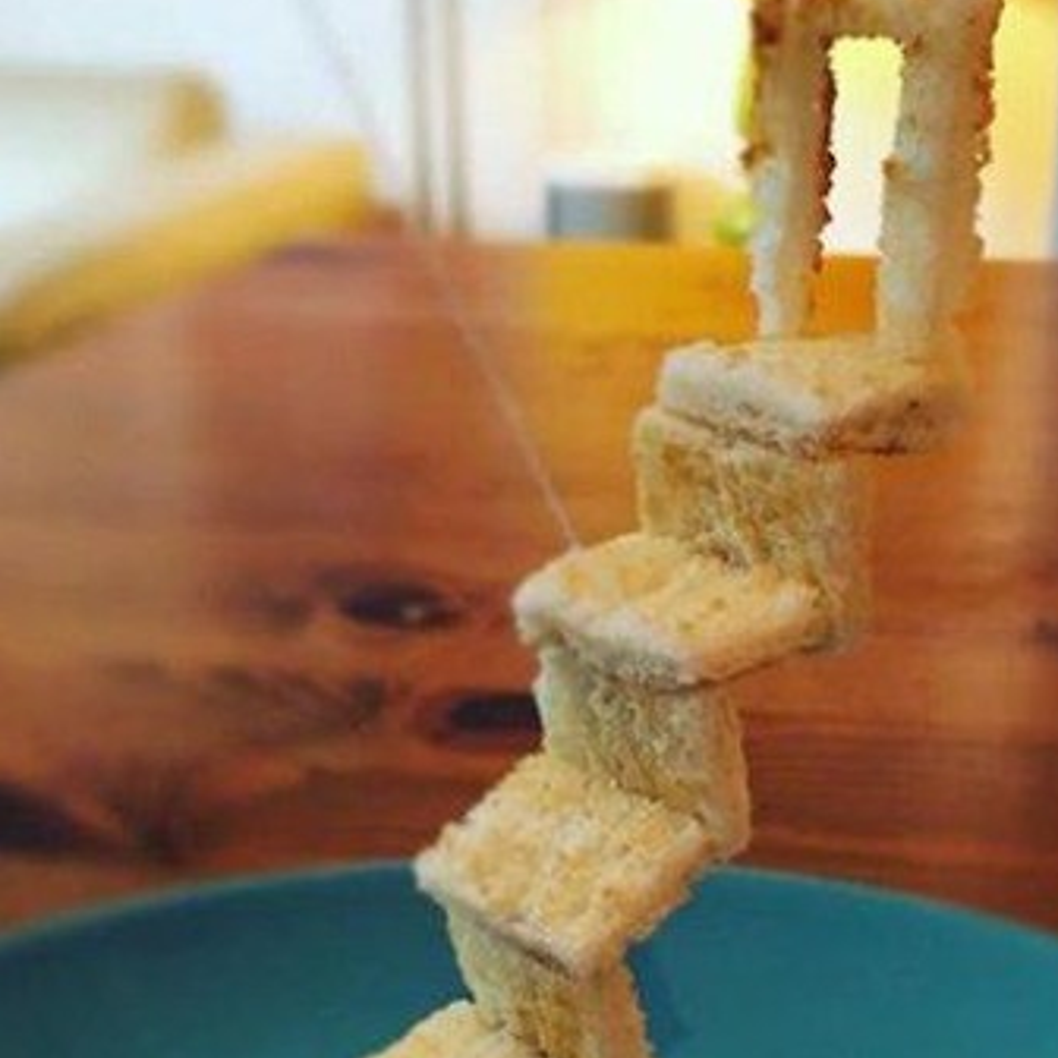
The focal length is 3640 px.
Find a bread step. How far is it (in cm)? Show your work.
Location: (817, 395)
Edge pixels: (659, 382), (958, 404)
Size in pixels = sqrt((958 - 659)**2 + (404 - 382)**2) = 300 px
True size ~ 3.4 cm
Depth = focal length * true size / size in pixels = 3640 * 3.4 / 300 = 41.3 cm
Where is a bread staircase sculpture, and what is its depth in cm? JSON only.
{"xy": [590, 858], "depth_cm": 44.6}
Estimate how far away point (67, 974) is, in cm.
61.5
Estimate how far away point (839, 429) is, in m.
0.41
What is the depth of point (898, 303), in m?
0.42
